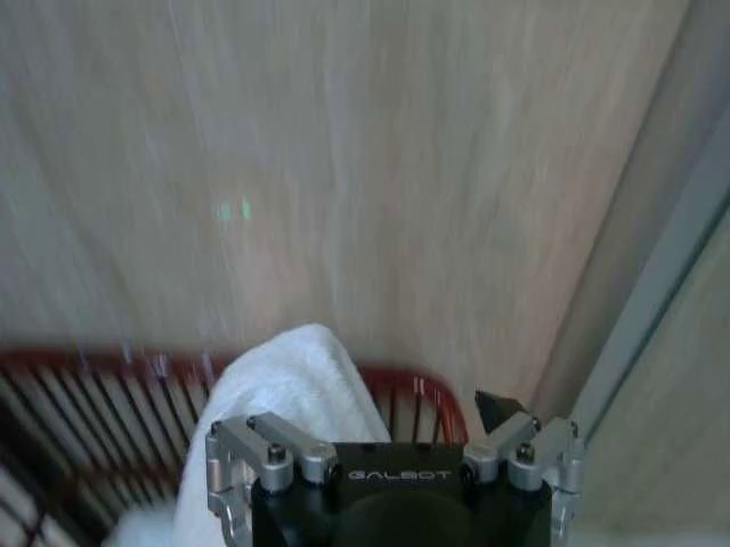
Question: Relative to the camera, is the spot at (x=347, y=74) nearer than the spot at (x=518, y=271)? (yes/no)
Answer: yes

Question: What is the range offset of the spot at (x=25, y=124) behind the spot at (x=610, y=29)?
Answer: Close to 1.3 in.

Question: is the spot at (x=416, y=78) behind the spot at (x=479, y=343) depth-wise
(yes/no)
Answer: no

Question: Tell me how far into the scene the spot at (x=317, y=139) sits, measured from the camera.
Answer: Looks like 7.8 in.

